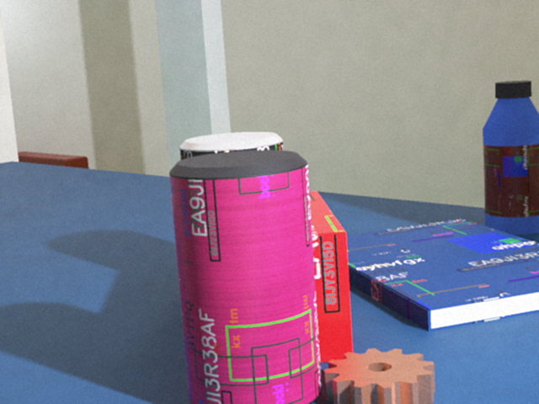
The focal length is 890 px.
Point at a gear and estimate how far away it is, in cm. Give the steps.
Pixel: (380, 379)
Edge pixels: (325, 376), (434, 376)
Span in the image = 434 - 325 = 109 px
Physical span ≈ 5.2 cm
Depth = focal length × physical span / span in the image = 890 × 5.2 / 109 = 42.5 cm
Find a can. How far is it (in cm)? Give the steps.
Pixel: (247, 277)
Edge pixels: (178, 283), (314, 274)
Span in the image = √((314 - 178)² + (283 - 274)²) = 136 px
Physical span ≈ 6.5 cm
Depth = focal length × physical span / span in the image = 890 × 6.5 / 136 = 42.5 cm
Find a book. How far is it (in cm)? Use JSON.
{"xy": [446, 273], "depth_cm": 60.4}
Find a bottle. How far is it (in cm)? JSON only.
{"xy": [512, 161], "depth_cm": 74.9}
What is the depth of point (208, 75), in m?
1.81
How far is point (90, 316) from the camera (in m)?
0.61
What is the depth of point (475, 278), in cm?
58.6
